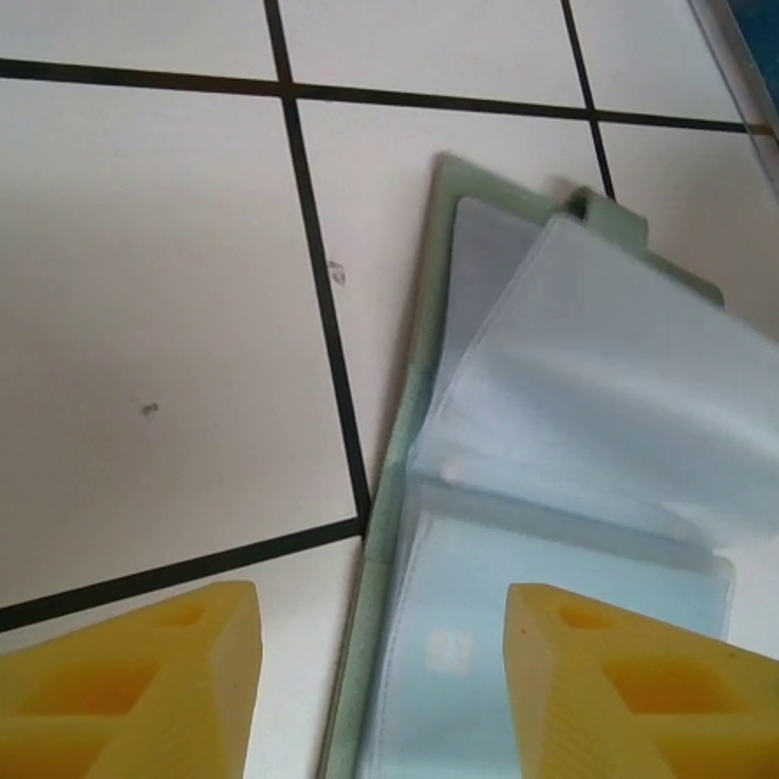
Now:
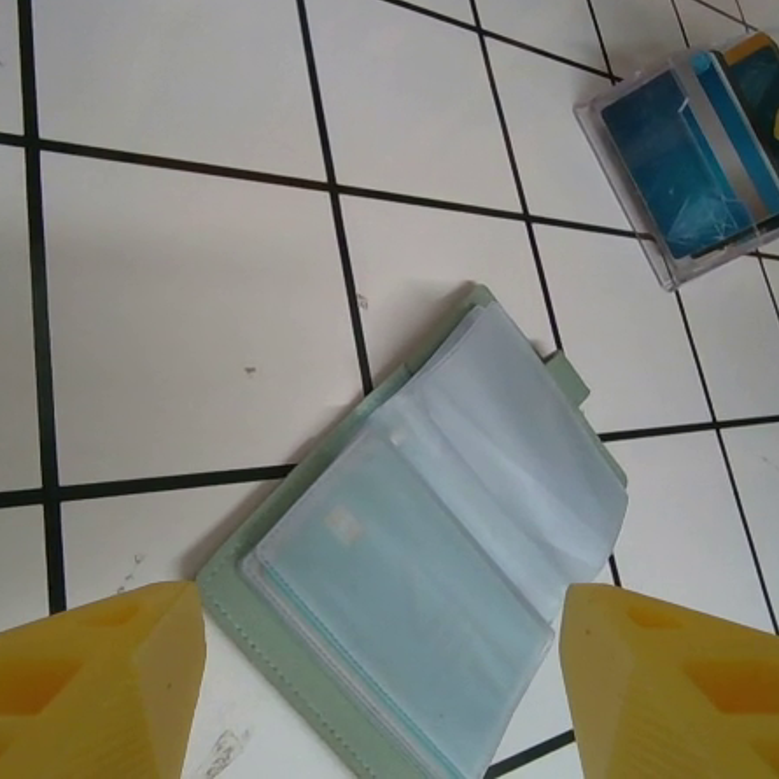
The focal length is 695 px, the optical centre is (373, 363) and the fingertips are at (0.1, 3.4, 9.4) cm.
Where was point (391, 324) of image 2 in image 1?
[383, 311]
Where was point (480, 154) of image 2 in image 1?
[522, 19]
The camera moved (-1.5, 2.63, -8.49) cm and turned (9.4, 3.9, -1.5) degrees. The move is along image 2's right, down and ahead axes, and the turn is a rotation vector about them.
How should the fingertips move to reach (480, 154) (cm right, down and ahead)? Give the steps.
Match in image 1: (522, 19)
Lens distortion: small
Without the rotation = (522, 19) rotated by (-9.4, -3.9, 1.5) degrees = (472, 158)
Shift in x = 472 − 480 = -8 px, too small to triangulate
Estimated depth ≈ 30.3 cm
Right of the camera = (x − centre x) × depth / focal length = (480 − 373) × 30.3 / 695 = 4.7 cm
Down from the camera = (y − centre y) × depth / focal length = (154 − 363) × 30.3 / 695 = -9.1 cm
From the fingertips = (right, down, depth) − fingertips = (4.7, -9.1, 30.3) − (0.1, 3.4, 9.4) = (4.6, -12.5, 20.9) cm
Between the fingers? no
